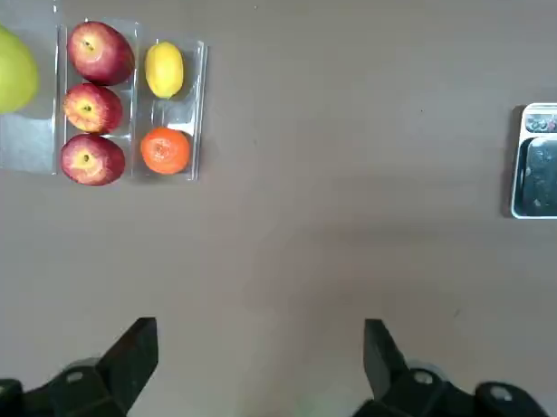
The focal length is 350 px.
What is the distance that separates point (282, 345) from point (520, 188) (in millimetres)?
531

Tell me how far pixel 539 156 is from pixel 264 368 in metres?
0.647

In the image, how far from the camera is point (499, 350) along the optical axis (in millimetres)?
695

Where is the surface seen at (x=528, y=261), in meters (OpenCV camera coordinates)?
(0.480, 0.103, 0.665)

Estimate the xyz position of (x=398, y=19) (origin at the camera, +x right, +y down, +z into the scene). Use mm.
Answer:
(204, -323, 594)

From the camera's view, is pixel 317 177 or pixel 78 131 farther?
pixel 317 177

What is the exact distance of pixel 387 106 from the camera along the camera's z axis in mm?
617

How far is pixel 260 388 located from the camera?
2.322ft

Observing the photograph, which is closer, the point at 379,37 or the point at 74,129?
the point at 74,129

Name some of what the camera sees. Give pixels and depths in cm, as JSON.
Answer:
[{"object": "scale", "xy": [542, 160], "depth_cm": 61.1}]

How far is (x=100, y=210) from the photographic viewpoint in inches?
25.46

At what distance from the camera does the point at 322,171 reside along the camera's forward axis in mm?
636

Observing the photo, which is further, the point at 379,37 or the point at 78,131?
the point at 379,37

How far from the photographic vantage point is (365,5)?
0.590m

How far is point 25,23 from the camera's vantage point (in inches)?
18.69

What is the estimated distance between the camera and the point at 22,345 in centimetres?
69.1

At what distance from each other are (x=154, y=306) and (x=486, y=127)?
2.299 ft

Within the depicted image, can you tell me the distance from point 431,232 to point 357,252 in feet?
0.472
